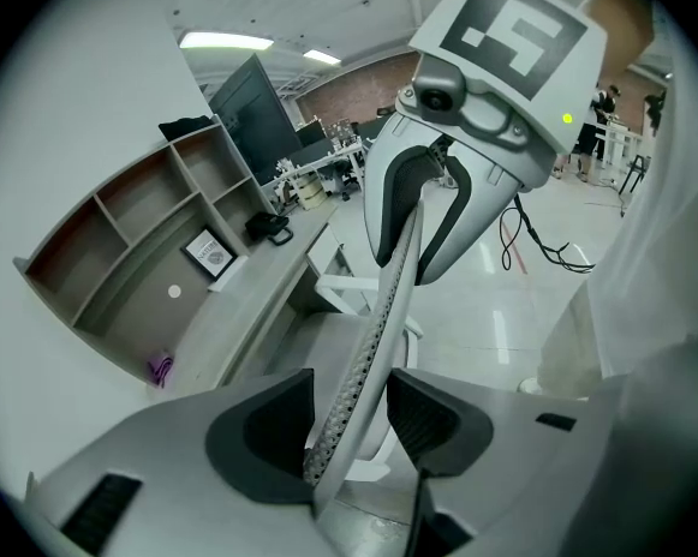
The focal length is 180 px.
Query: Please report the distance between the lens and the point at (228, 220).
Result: 30 in, roughly.
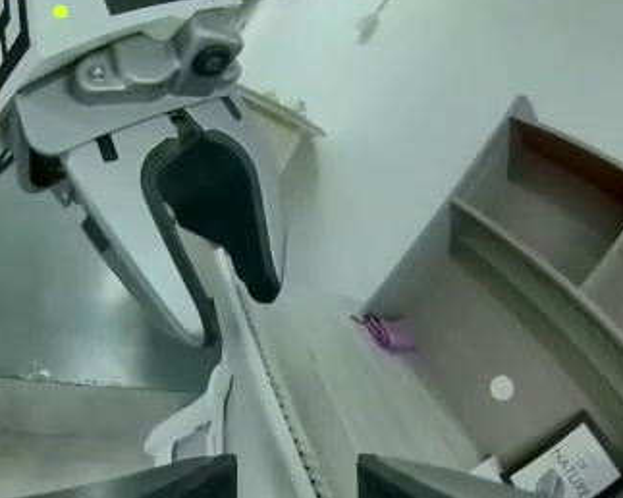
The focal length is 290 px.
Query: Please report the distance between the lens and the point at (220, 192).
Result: 6 in, roughly.
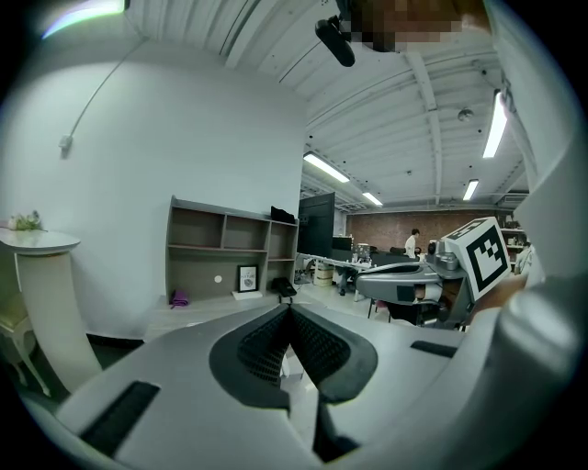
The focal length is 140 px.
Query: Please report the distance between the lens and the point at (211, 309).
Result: 26 in, roughly.
